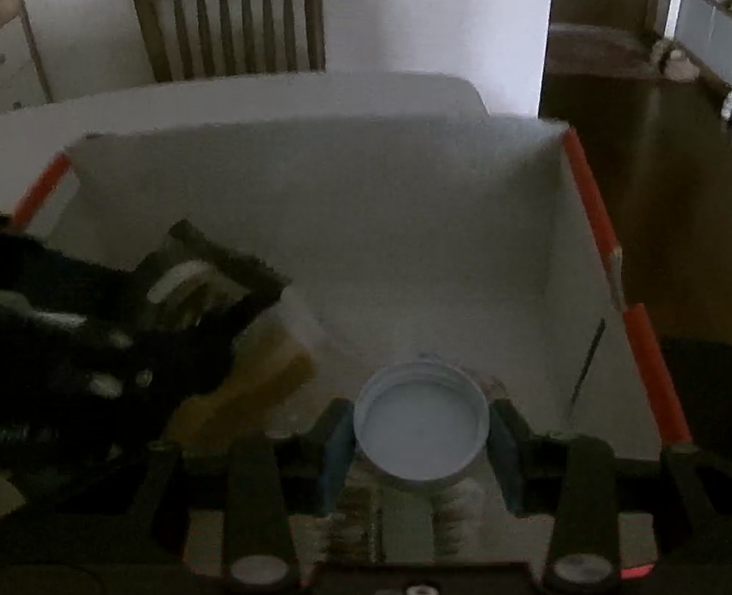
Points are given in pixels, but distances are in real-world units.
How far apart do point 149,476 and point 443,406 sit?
8.6 cm

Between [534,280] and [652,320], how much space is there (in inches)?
44.31

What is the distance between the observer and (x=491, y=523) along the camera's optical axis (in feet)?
0.727

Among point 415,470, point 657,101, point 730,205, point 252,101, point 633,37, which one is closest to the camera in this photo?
point 415,470

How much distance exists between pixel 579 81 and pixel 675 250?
1123 millimetres

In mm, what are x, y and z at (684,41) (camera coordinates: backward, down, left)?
(-2242, -1321, -1605)

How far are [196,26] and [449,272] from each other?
1101mm

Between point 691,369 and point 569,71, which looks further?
point 569,71

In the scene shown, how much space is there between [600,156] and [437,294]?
5.579 ft

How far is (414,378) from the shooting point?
0.500ft

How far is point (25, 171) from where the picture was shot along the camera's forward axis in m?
0.473

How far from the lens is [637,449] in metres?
0.157

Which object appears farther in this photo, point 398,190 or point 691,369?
point 691,369

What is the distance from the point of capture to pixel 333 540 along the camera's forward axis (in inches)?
7.72

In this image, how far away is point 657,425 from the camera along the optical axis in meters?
0.142

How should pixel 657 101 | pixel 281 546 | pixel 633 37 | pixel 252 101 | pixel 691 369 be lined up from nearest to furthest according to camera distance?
pixel 281 546 < pixel 252 101 < pixel 691 369 < pixel 657 101 < pixel 633 37

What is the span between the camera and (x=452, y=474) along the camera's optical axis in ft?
0.434

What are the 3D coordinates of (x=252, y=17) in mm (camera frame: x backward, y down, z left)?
(-1099, -622, 267)

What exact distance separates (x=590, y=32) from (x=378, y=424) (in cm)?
297.8

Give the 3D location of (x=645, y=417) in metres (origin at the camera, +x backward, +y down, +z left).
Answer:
(-0.151, 0.038, -0.086)

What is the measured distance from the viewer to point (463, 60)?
1.204 metres

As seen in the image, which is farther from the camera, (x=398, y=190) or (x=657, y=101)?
(x=657, y=101)

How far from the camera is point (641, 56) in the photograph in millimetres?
2312
